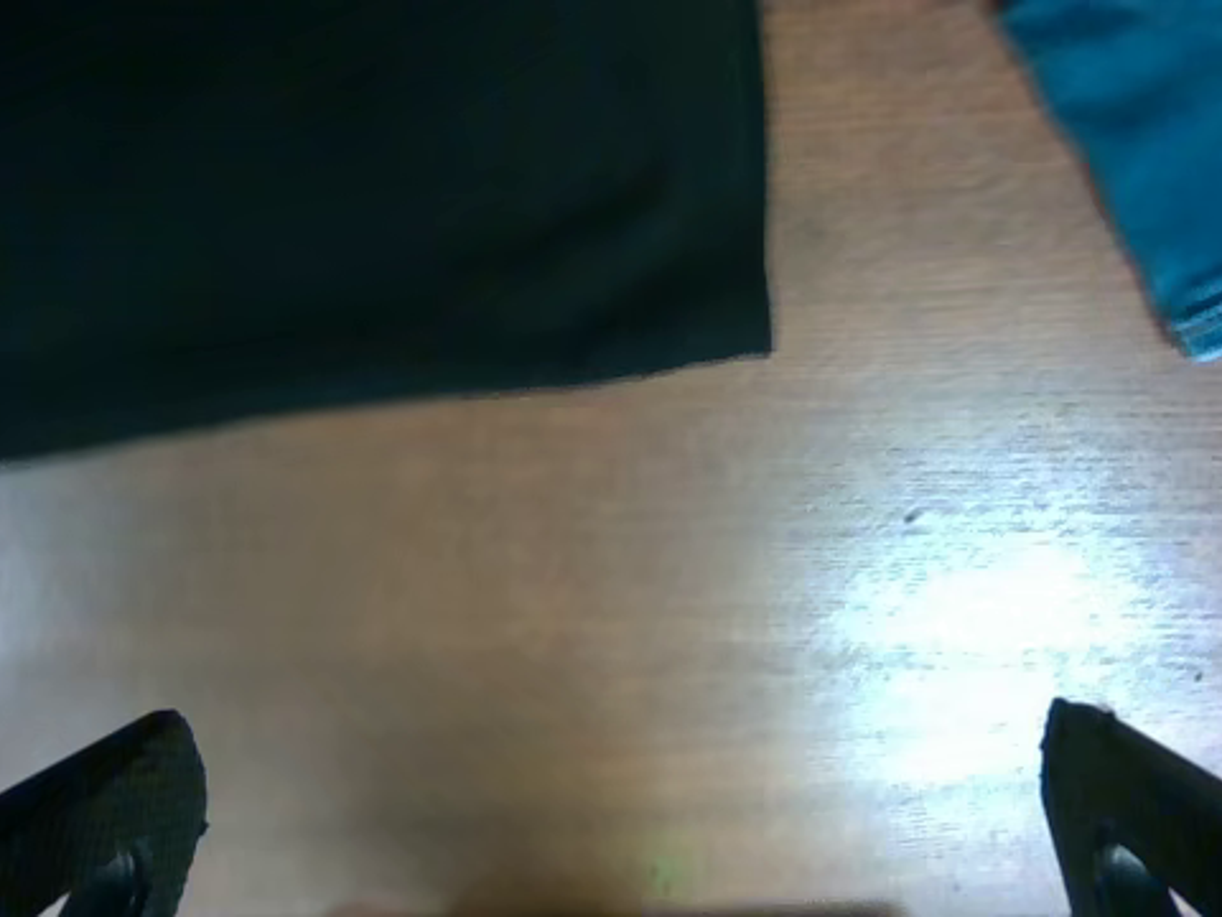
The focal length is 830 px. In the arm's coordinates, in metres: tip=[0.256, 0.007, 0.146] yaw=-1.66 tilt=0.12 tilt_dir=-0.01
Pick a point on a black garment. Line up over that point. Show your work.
Black garment: pixel (169, 215)
Spot straight below the gripper: (601, 409)
Offset right in the image ≈ -0.119 m
Offset up in the image ≈ 0.056 m
Image right, in the arm's axes = (cos(yaw), sin(yaw)) = (cos(-1.66), sin(-1.66)) = (-0.089, -0.996)
Image up, in the arm's axes = (-sin(yaw), cos(yaw)) = (0.996, -0.089)
Move = offset right × image right + offset up × image up = -0.119 × (-0.089, -0.996) + 0.056 × (0.996, -0.089) = (0.066, 0.114) m
Goal = tip + move = (0.256, 0.007) + (0.066, 0.114) = (0.322, 0.121) m
Distance to move = √(0.066² + 0.114²) = 0.132 m
Lined up to begin with (within 0.02 m)? 0.132 ≥ 0.02, so no
